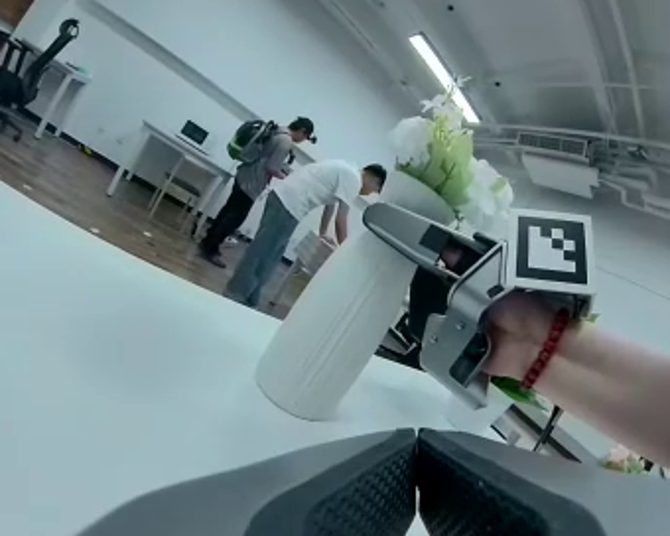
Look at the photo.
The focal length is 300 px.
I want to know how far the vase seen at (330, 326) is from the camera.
About 0.9 ft from the camera.
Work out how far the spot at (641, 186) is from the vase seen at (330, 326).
It's about 10.9 ft.
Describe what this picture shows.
A hand-held gripper holds a tilted white vase of flowers over a white table in an office-like room, with two people standing in the background.
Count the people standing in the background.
There are two people standing in the background.
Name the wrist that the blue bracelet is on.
The bracelet is red, on the wrist at right.
